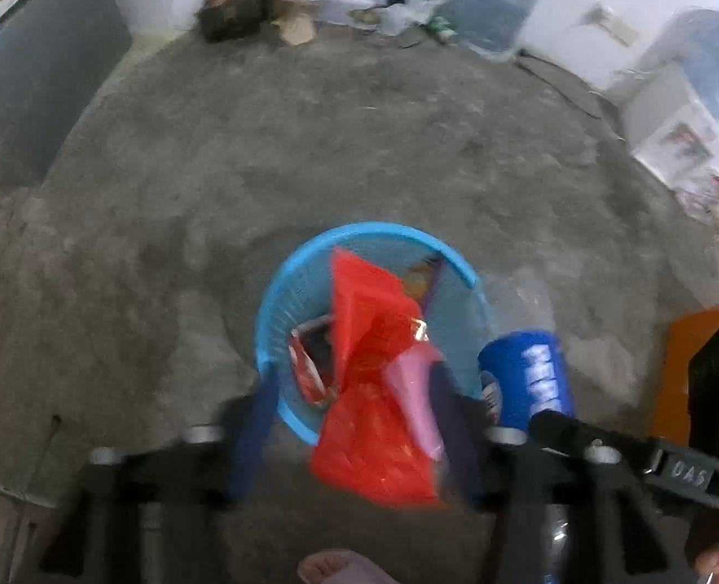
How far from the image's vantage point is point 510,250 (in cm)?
39.0

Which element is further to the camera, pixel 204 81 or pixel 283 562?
pixel 204 81

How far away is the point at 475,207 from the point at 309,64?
362 millimetres

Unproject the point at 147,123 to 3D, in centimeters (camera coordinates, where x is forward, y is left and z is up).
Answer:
(39.9, 32.4, 26.2)

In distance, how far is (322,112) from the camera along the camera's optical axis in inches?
16.92

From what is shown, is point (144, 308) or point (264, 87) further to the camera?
point (264, 87)

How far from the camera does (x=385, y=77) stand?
472 millimetres

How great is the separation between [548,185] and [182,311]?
0.520 metres

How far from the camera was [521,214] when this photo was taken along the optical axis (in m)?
0.411

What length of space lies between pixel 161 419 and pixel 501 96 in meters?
0.695

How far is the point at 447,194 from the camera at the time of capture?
0.405 metres

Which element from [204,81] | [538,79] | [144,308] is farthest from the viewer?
[538,79]

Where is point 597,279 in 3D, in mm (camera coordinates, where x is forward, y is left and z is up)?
(398, -342, 18)

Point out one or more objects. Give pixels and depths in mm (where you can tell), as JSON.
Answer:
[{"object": "cabinet", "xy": [36, 84]}, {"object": "basket", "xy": [295, 271]}, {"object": "floor", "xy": [295, 139], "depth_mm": 408}, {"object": "wrapper", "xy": [372, 359]}]

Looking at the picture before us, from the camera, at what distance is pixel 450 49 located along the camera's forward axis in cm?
52.5

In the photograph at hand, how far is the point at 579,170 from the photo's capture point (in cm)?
46.2

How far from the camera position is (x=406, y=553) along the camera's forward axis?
26.7 centimetres

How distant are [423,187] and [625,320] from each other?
35.8 cm
